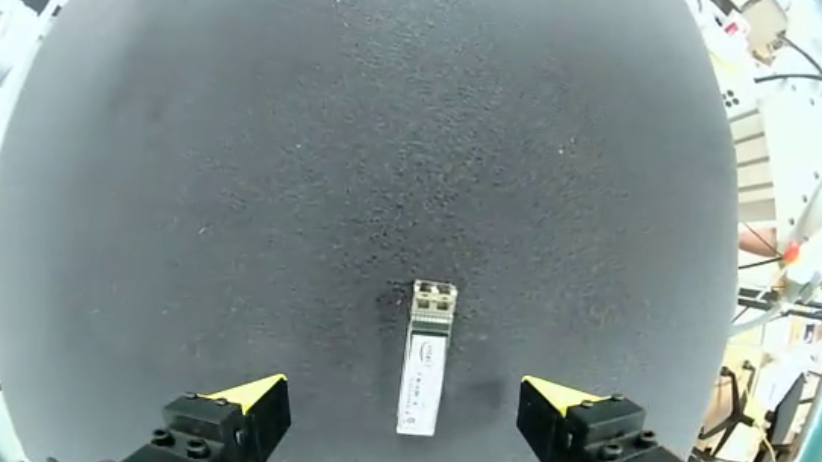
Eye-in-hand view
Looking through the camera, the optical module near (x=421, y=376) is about 9.7 centimetres away.
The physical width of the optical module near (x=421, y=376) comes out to 1.3 centimetres.
